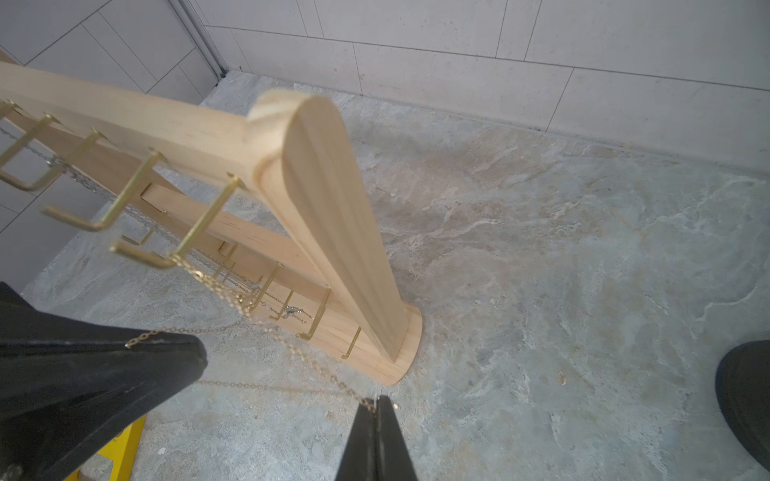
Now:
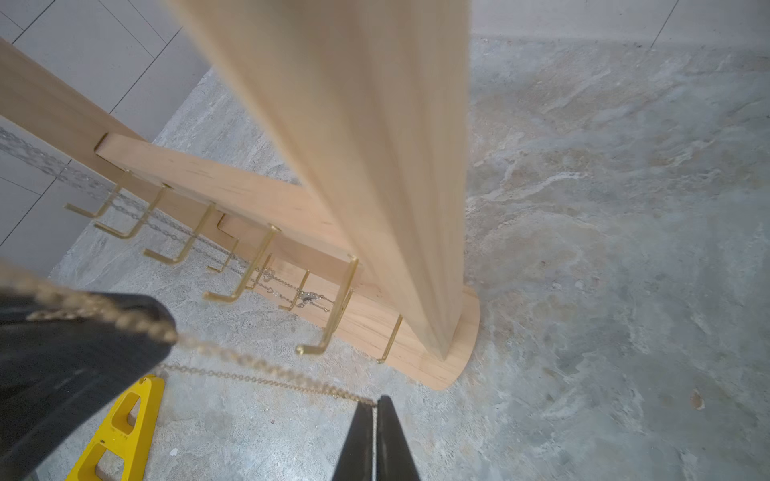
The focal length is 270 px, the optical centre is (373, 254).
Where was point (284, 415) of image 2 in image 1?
[266, 410]
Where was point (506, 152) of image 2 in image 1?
[446, 201]
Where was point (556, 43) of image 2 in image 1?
[483, 121]
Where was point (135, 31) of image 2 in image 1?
[130, 69]
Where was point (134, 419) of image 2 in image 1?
hidden
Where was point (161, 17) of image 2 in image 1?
[155, 58]
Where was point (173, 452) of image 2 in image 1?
[161, 451]
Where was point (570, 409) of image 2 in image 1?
[484, 390]
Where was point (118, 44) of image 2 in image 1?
[113, 79]
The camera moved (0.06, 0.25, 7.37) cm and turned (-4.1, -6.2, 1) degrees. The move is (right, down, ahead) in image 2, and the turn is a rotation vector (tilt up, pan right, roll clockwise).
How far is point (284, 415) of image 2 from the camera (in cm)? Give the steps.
In image 1: (266, 410)
Lens distortion: small, but non-square pixels can throw off triangulation
Estimated depth ≈ 26.2 cm
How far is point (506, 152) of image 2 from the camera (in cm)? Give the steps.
In image 1: (446, 201)
Lens distortion: small
Without the rotation = (446, 201) rotated by (4.1, 6.2, -1) degrees = (479, 177)
Shift in x = 479 − 506 = -27 px
Pixels from centre = 479 − 373 = 106 px
Depth = (focal length × move right − pixels from centre × move ahead) ÷ shift = (270 × 0.06 − 106 × 7.37) ÷ (-27) = (16.2 − 781.22) ÷ (-27) = -765.02 ÷ (-27) = 28.3 cm
